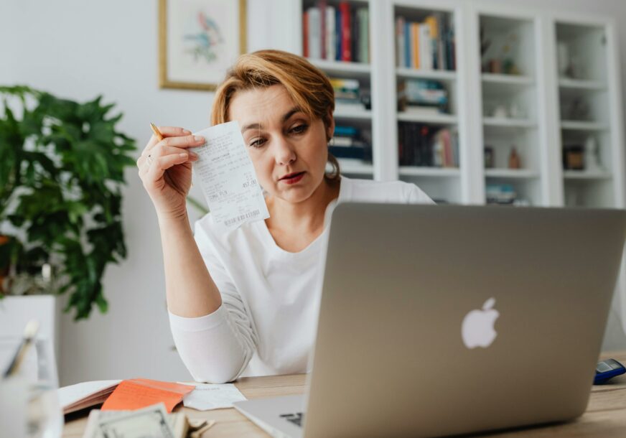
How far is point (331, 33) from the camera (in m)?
2.707
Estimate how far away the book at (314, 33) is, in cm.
268.4
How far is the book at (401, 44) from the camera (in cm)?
281.2
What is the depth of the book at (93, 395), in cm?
81.6
